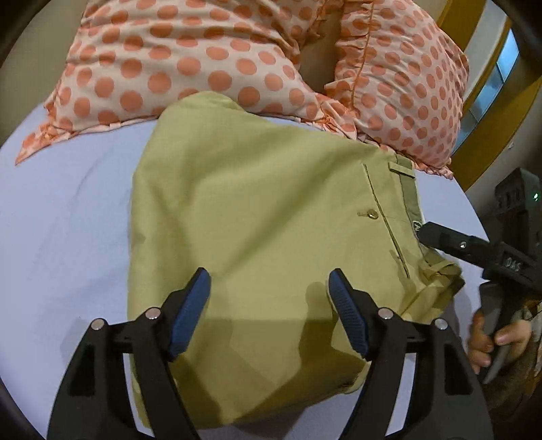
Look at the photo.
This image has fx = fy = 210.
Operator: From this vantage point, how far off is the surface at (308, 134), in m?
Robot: It's 0.192 metres away.
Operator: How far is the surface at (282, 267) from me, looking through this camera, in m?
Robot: It's roughly 0.130 metres from the lens.
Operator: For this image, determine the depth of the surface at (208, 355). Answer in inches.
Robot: Roughly 3.6 inches from the viewpoint.
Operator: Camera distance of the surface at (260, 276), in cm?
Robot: Its depth is about 12.2 centimetres.
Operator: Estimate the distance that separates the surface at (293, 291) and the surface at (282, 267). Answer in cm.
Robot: It's about 1.7 centimetres.
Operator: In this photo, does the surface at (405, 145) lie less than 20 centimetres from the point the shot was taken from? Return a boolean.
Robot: False
